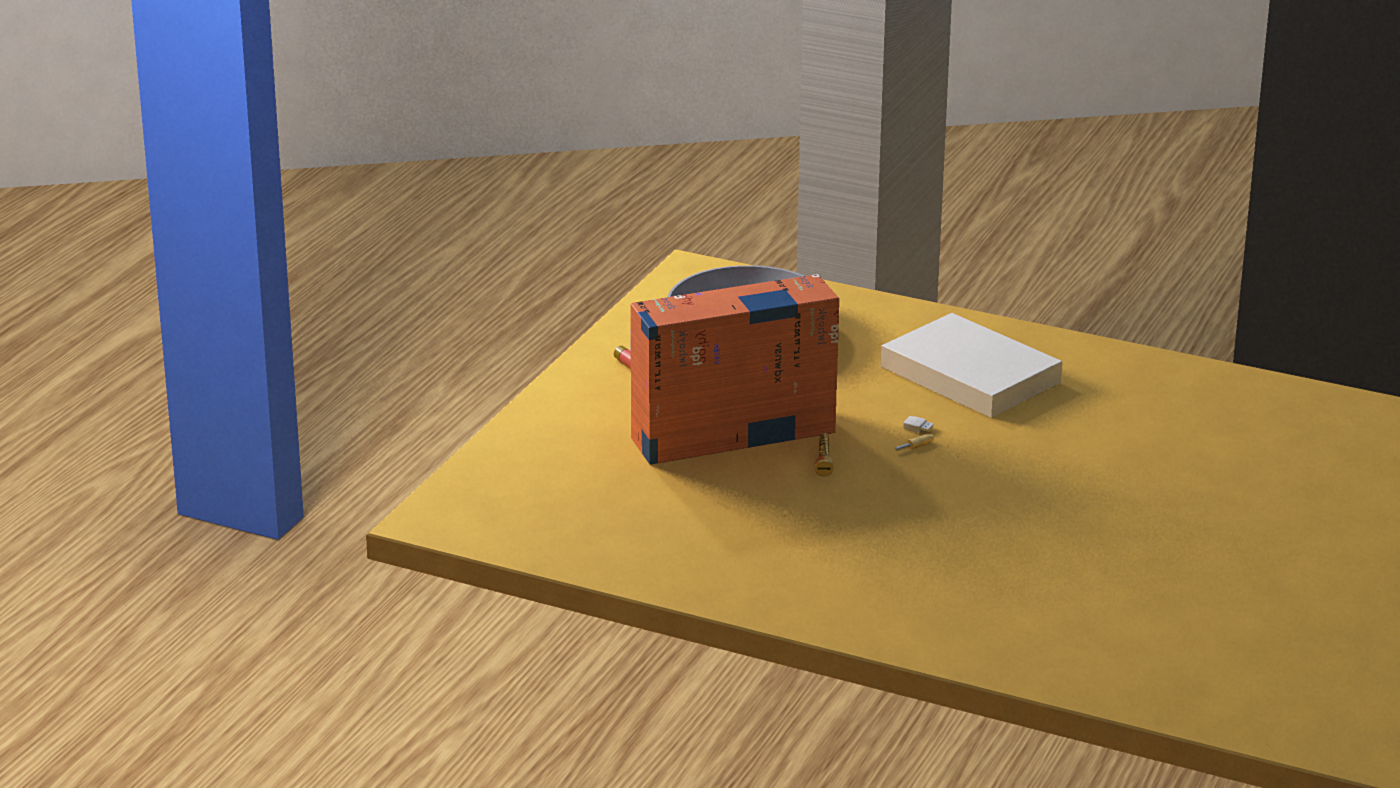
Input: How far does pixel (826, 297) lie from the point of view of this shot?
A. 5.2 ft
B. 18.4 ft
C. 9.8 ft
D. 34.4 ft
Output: C.
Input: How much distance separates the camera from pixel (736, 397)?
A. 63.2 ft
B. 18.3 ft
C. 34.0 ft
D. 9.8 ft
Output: D.
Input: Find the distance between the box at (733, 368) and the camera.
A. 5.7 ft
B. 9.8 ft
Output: B.
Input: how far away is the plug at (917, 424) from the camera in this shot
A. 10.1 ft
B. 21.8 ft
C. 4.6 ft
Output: A.
